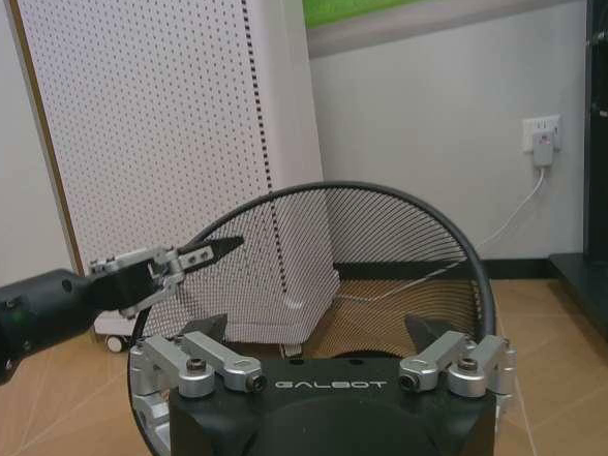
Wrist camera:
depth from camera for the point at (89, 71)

81.9 centimetres

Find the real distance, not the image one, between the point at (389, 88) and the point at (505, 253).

56.4 centimetres

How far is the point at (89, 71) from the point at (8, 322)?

74.0 centimetres

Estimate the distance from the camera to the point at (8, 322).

23.8 centimetres

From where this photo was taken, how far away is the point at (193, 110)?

76.3 centimetres

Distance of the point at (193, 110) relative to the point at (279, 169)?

19.9 centimetres

